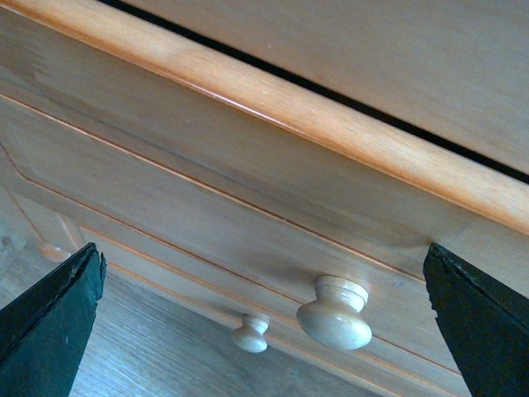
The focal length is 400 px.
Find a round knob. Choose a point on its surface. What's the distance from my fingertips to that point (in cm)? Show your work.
Where the fingertips would meet: pixel (254, 252), depth ≈ 10.0 cm
Round knob: pixel (333, 313), depth ≈ 12.1 cm
Forward = object depth - fingertip depth = 12.1 - 10.0 = 2.1 cm
Right of the fingertips ≈ 2.6 cm
Down from the fingertips ≈ 2.4 cm
Distance = √(forward² + right² + down²) = √(2.1² + 2.6² + 2.4²) = 4.1 cm
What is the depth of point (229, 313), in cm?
28.7
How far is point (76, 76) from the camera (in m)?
0.090
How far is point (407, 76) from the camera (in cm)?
7.2
